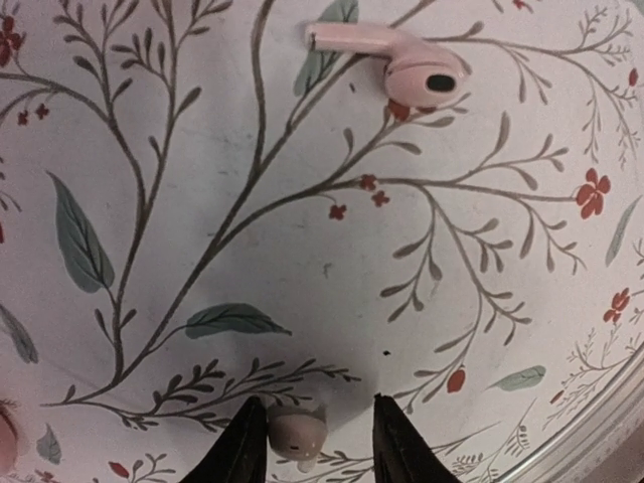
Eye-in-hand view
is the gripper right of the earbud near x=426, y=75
no

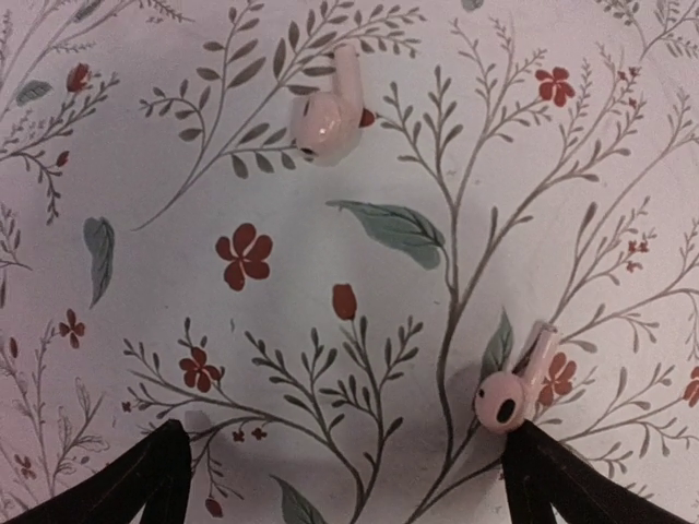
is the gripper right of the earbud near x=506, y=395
no

